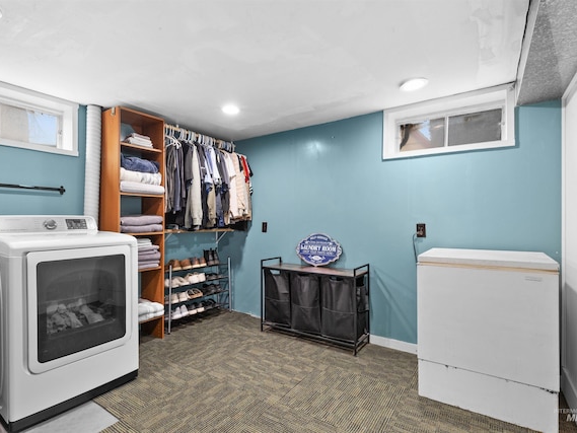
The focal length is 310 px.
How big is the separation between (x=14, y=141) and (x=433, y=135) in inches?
143

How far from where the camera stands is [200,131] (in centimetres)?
380

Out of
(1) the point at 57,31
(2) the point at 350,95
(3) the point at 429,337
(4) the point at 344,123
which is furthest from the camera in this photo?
(4) the point at 344,123

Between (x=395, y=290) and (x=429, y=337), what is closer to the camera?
(x=429, y=337)

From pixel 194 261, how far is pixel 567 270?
341cm

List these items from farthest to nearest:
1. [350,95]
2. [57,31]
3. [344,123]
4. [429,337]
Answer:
1. [344,123]
2. [350,95]
3. [429,337]
4. [57,31]

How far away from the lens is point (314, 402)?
6.93ft

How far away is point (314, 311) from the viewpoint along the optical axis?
312 centimetres

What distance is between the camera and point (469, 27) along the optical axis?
5.81 ft

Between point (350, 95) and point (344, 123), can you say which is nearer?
point (350, 95)

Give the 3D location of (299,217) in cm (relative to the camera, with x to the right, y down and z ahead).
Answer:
(12, 1, 366)

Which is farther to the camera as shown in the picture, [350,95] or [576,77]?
[350,95]

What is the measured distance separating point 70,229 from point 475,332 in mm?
2936

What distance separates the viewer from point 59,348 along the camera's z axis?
1931 mm

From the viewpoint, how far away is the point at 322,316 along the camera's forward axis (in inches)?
121

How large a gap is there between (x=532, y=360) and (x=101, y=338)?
8.93 feet

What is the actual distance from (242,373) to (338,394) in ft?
2.48

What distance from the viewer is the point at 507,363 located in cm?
193

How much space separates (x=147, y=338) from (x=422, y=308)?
2.59 metres

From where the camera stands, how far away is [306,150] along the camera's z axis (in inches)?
142

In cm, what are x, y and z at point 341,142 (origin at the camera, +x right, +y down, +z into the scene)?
(56, -79, 336)

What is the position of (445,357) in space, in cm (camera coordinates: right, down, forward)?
(103, 93, 211)

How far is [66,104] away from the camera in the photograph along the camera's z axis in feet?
9.18
